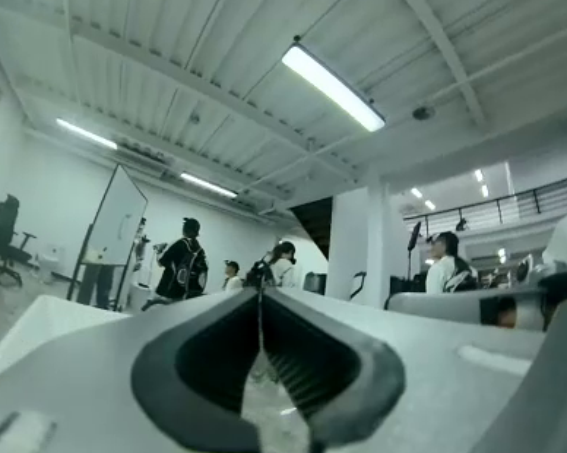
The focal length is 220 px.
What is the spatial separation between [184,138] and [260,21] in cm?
227.8

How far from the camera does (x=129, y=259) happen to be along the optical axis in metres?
2.32

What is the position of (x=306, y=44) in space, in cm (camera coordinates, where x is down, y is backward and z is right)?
(-147.4, -142.6, 22.8)

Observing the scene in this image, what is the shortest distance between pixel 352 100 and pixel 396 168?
1499mm

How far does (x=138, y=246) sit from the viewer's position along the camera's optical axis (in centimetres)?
320.0

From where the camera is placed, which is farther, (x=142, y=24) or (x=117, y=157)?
(x=117, y=157)

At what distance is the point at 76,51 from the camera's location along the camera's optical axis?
52.59 inches

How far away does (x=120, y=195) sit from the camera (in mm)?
1673

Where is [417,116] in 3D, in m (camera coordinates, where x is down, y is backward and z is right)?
(-0.909, -1.646, 1.208)

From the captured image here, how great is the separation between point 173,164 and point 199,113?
5.814 feet

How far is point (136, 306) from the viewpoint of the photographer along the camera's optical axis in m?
3.30

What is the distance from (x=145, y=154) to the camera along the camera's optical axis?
3.48 m

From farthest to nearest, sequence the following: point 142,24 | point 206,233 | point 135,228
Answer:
point 206,233 → point 135,228 → point 142,24

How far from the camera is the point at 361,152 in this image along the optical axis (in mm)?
2897

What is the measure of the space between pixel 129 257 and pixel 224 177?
6.873 feet

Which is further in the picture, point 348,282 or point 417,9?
point 348,282

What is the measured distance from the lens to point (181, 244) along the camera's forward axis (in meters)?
2.10

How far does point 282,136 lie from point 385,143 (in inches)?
53.27

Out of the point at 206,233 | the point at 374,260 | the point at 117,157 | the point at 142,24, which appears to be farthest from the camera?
the point at 206,233

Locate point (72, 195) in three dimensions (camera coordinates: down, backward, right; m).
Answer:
(-0.392, -3.058, -3.946)

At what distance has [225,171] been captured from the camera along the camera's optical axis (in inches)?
148.70

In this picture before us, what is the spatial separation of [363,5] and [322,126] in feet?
4.84

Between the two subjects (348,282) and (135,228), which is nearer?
(135,228)
